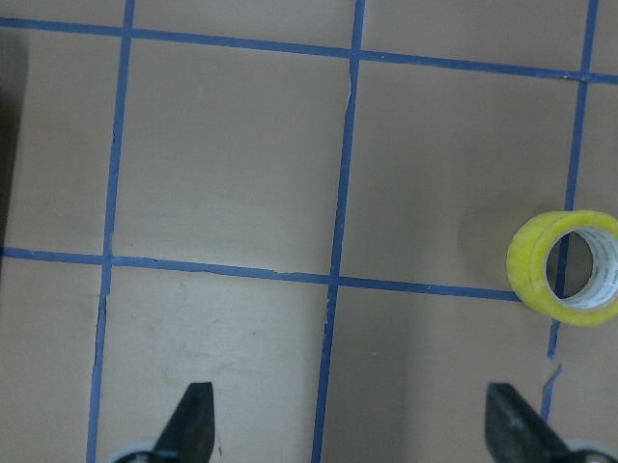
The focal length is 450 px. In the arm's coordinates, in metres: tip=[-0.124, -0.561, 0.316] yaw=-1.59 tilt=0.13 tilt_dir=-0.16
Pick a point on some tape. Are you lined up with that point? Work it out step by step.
Tape: pixel (593, 306)
Where the gripper would land: (320, 291)
Gap right in the image ≈ 0.267 m
Gap up in the image ≈ -0.015 m
Image right, in the arm's axes = (cos(yaw), sin(yaw)) = (cos(-1.59), sin(-1.59)) = (-0.019, -1.000)
Image up, in the arm's axes = (-sin(yaw), cos(yaw)) = (1.000, -0.019)
Move = gap right × image right + gap up × image up = 0.267 × (-0.019, -1.000) + (-0.015) × (1.000, -0.019) = (-0.020, -0.267) m
New position = tip + move = (-0.124, -0.561) + (-0.020, -0.267) = (-0.144, -0.828) m
Length of the move = √((-0.020)² + (-0.267)²) = 0.268 m
Lined up (within 0.02 m)? 0.268 ≥ 0.02, so no
